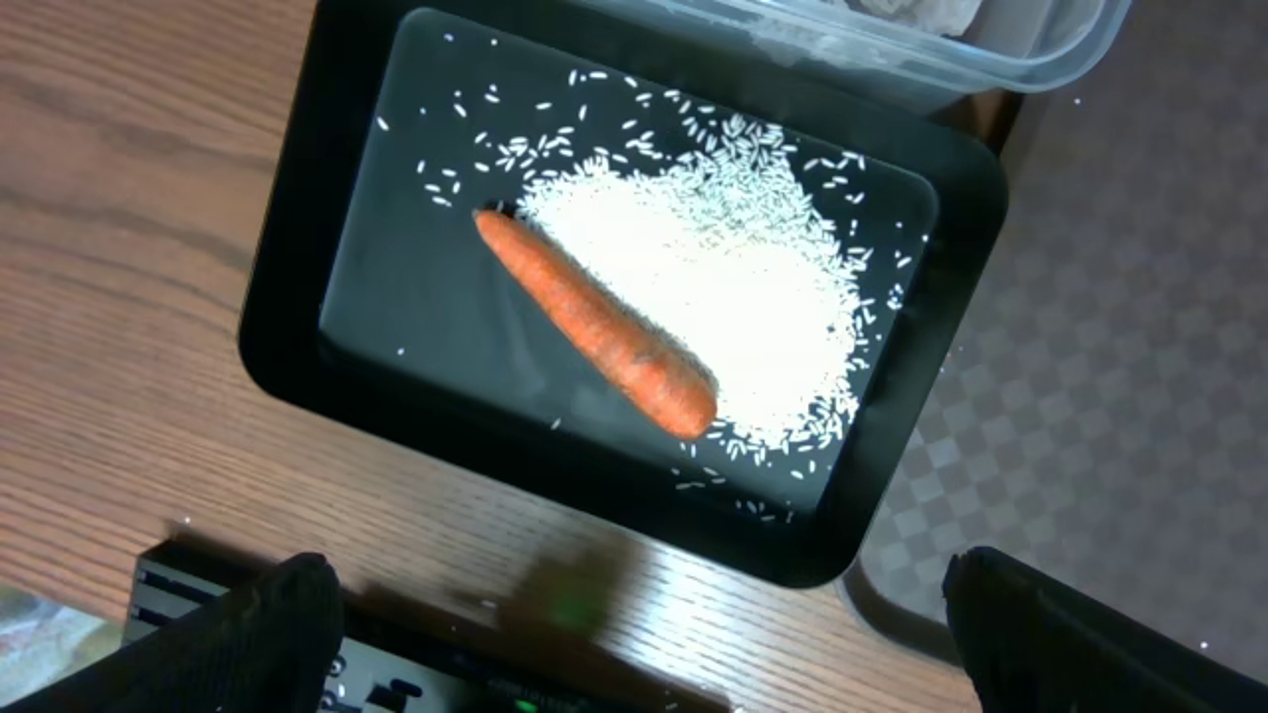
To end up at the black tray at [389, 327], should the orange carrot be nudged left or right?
Left.
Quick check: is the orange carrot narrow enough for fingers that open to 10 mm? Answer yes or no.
No.
